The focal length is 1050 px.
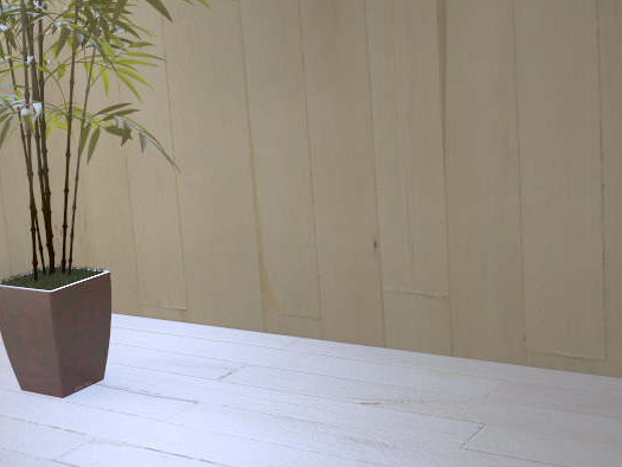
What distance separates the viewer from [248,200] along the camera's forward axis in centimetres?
279

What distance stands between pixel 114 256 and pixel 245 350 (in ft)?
2.02

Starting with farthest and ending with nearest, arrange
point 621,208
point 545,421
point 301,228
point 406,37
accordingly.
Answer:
point 301,228 → point 406,37 → point 621,208 → point 545,421

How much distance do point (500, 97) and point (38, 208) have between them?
5.09 ft

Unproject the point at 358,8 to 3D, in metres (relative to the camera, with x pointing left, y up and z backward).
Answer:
(-0.11, 0.54, -2.51)

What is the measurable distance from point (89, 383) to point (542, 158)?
1175 millimetres

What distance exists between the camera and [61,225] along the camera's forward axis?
3.19m

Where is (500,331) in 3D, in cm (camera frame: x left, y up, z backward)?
(-44, -23, -249)

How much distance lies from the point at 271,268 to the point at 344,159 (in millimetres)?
383

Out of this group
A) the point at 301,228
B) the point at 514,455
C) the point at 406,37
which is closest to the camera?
the point at 514,455

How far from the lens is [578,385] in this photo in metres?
2.32

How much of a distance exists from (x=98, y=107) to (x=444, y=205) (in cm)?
111

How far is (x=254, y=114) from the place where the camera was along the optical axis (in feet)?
8.94

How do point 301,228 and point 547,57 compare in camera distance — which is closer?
point 547,57

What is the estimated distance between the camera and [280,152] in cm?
271

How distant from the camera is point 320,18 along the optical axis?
257 cm

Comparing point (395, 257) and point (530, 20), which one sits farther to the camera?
point (395, 257)

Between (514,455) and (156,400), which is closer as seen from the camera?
(514,455)

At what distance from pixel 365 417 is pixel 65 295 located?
734 mm

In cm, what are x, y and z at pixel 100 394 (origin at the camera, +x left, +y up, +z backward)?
(49, -38, -244)

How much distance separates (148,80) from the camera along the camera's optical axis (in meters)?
2.89

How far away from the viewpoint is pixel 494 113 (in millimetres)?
2381

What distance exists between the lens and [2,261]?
3.36 metres
